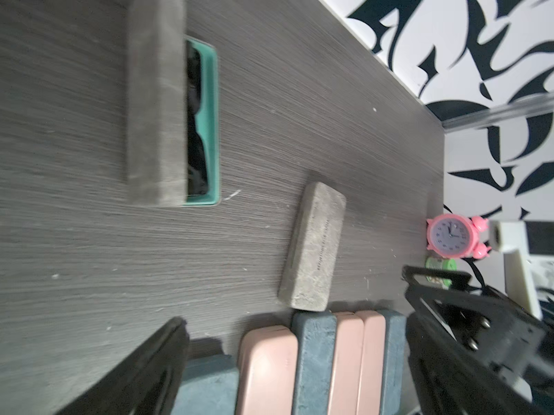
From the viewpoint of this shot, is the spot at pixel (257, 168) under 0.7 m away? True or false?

True.

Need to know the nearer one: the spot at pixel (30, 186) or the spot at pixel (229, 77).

The spot at pixel (30, 186).

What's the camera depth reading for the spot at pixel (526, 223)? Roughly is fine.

I'd estimate 0.21 m.

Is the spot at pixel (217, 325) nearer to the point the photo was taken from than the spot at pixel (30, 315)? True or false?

False.

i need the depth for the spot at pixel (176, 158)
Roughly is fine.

Approximately 0.17 m.

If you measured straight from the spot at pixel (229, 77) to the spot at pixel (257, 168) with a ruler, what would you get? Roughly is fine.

Just about 0.11 m.

